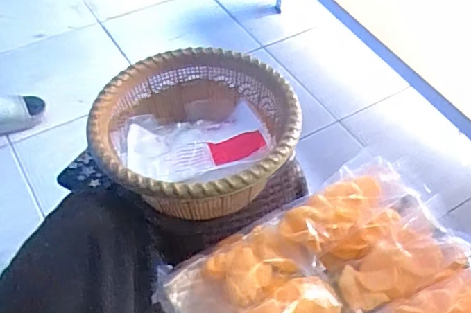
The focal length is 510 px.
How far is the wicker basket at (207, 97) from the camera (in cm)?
71.9
